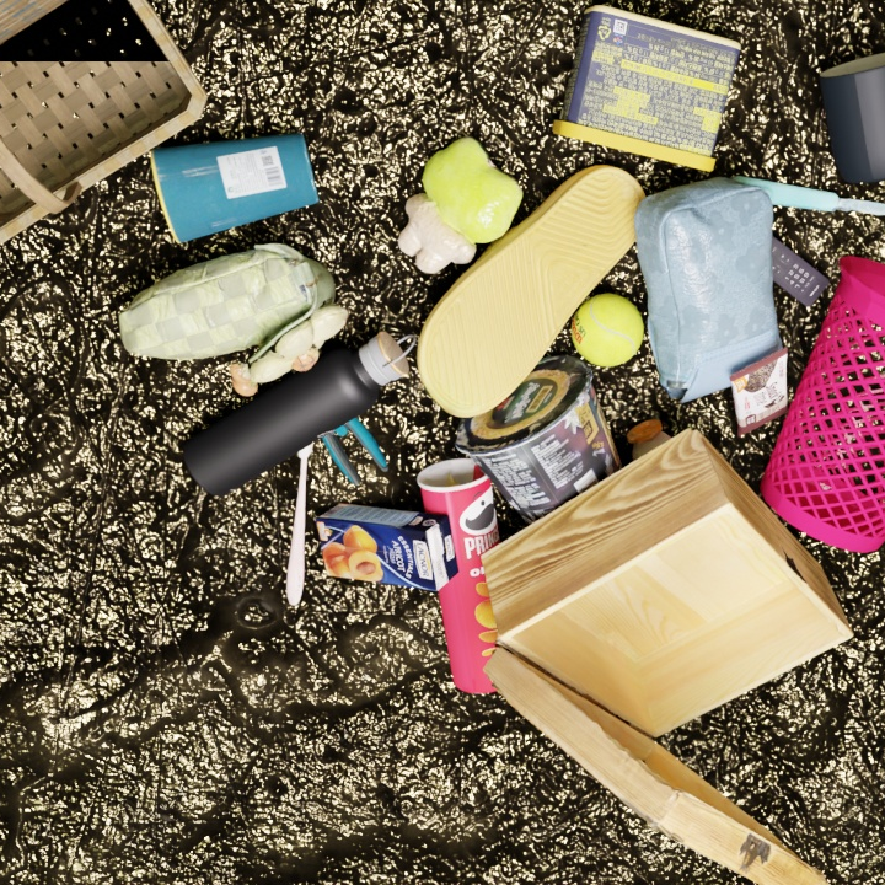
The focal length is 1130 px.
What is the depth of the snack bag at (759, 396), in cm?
102.9
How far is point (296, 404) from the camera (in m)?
0.961
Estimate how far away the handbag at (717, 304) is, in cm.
99.0
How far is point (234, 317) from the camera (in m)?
0.894
